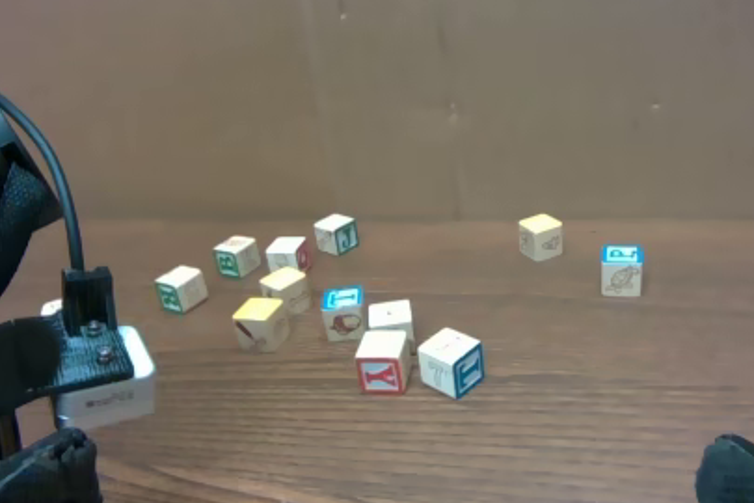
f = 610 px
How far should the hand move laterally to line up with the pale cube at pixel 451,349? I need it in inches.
right by 0.9 in
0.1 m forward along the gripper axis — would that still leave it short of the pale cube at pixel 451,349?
yes
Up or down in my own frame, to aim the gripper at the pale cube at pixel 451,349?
down
